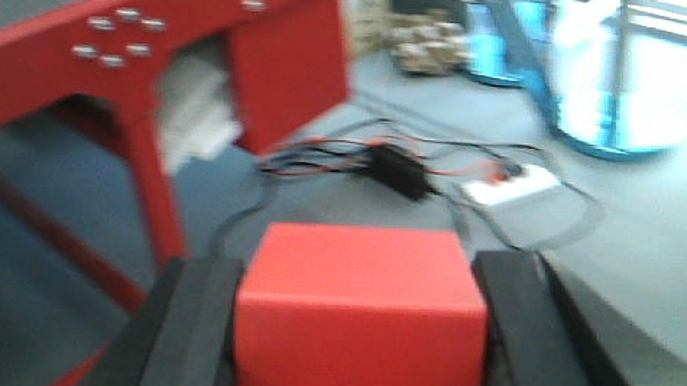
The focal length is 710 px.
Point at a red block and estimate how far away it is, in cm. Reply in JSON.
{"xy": [360, 320], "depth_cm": 9.3}
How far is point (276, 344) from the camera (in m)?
0.094
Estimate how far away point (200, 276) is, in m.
0.103
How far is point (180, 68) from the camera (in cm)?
114.9
